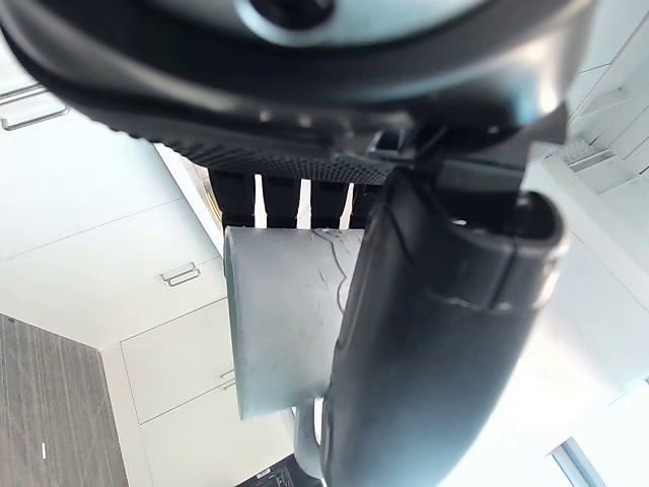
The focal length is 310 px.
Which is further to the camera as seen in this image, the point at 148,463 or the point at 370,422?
the point at 148,463

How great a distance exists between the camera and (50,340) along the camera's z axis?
1201mm

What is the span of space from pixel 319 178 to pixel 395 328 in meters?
0.06

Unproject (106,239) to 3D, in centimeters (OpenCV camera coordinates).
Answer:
(-72.1, -5.1, 97.6)

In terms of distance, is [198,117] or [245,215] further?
[245,215]

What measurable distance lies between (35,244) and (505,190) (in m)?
1.23

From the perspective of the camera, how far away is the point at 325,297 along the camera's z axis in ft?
0.35

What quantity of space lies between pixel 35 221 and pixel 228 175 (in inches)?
41.73

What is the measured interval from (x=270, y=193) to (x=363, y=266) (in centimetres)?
7.2

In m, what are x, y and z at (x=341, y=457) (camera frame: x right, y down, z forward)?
(0.002, 0.060, 0.092)

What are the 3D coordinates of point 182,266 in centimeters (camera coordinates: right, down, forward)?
(-61.5, 4.1, 123.3)

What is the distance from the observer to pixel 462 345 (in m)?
0.06

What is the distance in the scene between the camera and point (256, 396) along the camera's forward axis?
0.343 ft

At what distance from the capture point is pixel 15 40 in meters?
0.05

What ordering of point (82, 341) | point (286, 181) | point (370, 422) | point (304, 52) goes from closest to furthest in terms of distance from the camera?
point (304, 52) → point (370, 422) → point (286, 181) → point (82, 341)

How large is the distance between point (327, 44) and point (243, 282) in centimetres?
8.0

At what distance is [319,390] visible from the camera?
0.10m

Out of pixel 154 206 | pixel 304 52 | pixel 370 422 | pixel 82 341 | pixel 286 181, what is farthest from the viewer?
pixel 82 341

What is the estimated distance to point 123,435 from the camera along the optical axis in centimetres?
131.3

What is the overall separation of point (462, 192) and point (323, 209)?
0.271 feet

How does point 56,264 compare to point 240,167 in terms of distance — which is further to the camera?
point 56,264

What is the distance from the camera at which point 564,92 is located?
2.13 inches

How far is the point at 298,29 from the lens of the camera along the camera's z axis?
1.92 inches
